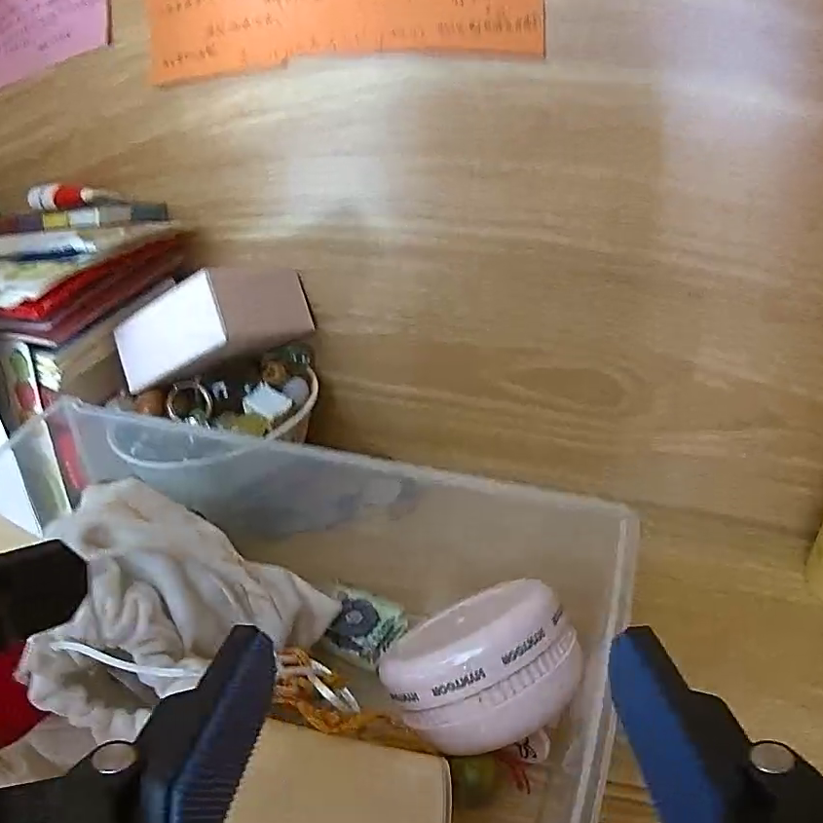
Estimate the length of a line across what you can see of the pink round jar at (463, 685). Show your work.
Real size: about 5.8 cm
Opposite edges: (398, 718), (575, 629)
Size in pixels = sqrt((575 - 398)^2 + (718 - 629)^2) = 198 px
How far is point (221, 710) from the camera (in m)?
0.083
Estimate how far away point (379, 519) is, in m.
0.219
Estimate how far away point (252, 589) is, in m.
0.184
